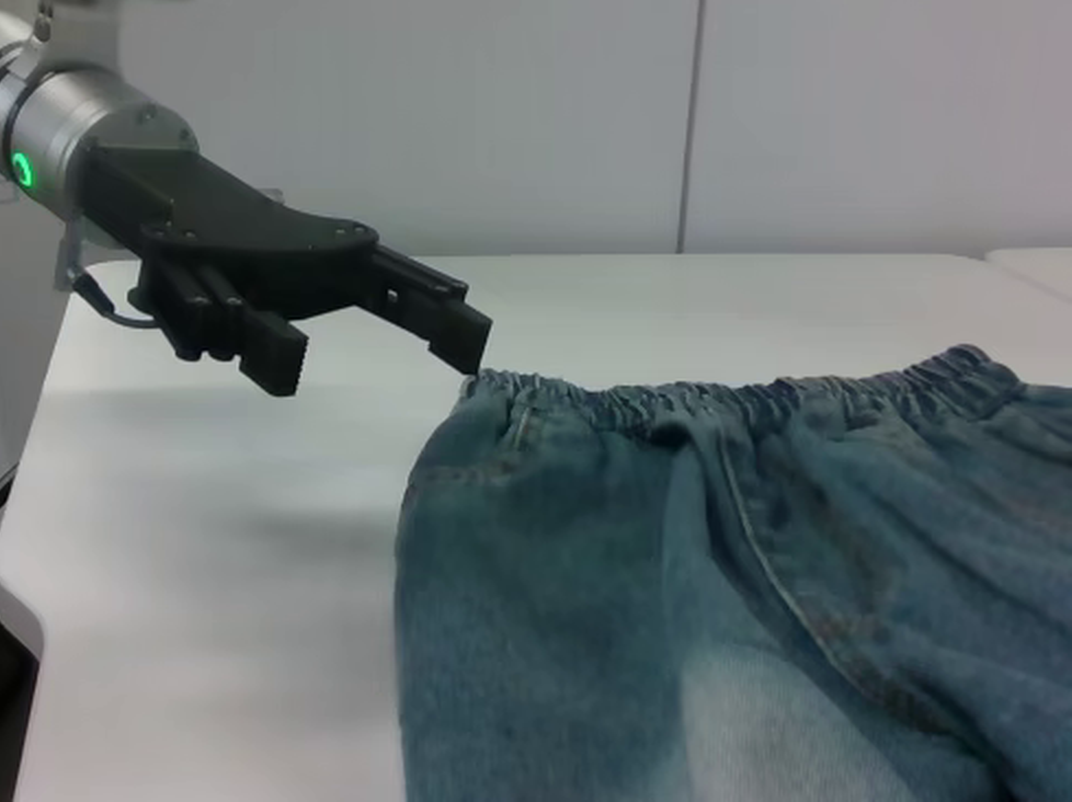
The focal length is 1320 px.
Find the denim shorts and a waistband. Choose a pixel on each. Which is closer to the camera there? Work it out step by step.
Denim shorts: at (777, 592), depth ≈ 43.8 cm
Waistband: at (963, 384), depth ≈ 55.1 cm
Depths: 43.8 < 55.1
Answer: denim shorts
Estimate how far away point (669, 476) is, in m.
0.523
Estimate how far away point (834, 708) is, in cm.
32.2
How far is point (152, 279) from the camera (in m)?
0.422
